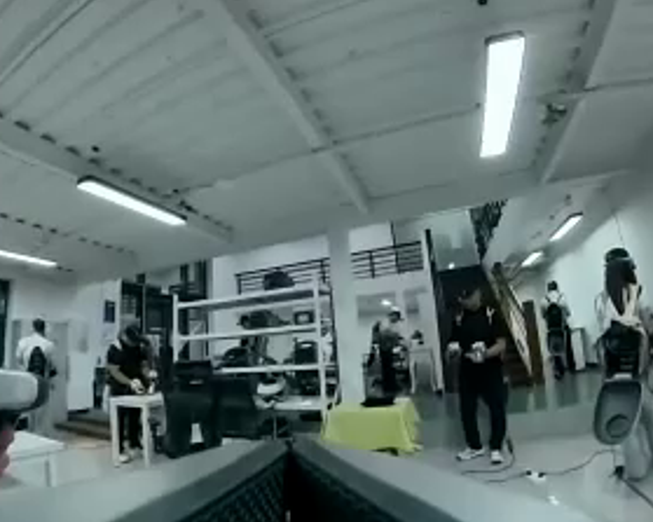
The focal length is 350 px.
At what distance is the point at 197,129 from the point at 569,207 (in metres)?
5.130

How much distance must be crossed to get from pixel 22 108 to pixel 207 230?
104.34 inches

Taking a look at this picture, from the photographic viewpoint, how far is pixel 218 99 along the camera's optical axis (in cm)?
241.7

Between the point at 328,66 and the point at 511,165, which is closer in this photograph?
the point at 328,66

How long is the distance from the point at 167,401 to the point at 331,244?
8.835 ft

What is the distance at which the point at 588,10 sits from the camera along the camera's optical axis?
1751 mm

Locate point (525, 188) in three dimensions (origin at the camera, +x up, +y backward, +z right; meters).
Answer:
(0.839, -3.821, 2.292)

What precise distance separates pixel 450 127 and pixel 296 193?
1828 millimetres

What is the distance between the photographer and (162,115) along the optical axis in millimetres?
2473

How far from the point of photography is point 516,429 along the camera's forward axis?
10.958ft

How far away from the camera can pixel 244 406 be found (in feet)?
10.359

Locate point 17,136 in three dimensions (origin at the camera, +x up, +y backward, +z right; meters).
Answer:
(1.007, -2.138, -2.401)

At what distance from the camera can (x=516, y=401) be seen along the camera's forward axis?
13.021ft

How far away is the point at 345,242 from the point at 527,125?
243.1 centimetres

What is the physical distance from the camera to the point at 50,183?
119.77 inches

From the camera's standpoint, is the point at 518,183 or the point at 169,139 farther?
the point at 518,183

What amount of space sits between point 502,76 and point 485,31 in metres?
0.456

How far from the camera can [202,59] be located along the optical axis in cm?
203.3

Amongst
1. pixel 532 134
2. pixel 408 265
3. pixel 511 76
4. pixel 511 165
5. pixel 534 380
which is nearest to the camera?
pixel 511 76

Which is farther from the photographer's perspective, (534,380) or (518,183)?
(534,380)

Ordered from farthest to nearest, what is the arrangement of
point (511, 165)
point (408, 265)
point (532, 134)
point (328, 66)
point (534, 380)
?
1. point (408, 265)
2. point (534, 380)
3. point (511, 165)
4. point (532, 134)
5. point (328, 66)

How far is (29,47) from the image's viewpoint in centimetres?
156.0

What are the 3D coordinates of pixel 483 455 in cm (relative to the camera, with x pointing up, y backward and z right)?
(-186.1, -305.7, 154.5)
